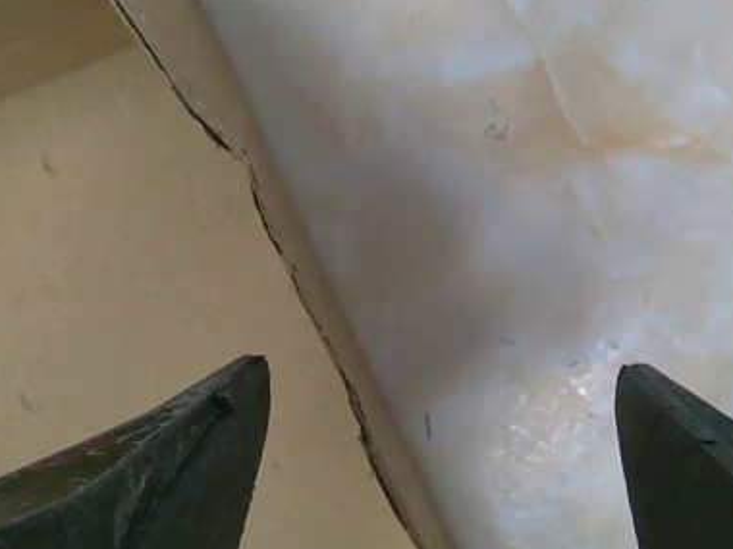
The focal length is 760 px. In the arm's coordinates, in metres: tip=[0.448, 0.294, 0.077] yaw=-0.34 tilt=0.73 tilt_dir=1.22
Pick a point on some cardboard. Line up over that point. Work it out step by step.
Cardboard: at (56, 243)
Where the gripper would land: (435, 322)
Error right in the picture ≈ -0.102 m
Error up in the picture ≈ 0.020 m
Picture right, in the arm's axes = (cos(yaw), sin(yaw)) = (cos(-0.34), sin(-0.34)) = (0.943, -0.333)
Picture up, in the arm's axes = (-sin(yaw), cos(yaw)) = (0.333, 0.943)
Move = error right × picture right + error up × picture up = -0.102 × (0.943, -0.333) + 0.020 × (0.333, 0.943) = (-0.090, 0.053) m
Target = tip + move = (0.448, 0.294) + (-0.090, 0.053) = (0.358, 0.347) m
Distance to move = √((-0.090)² + 0.053²) = 0.104 m
Lined up before the move (within 0.02 m)? 0.104 ≥ 0.02, so no
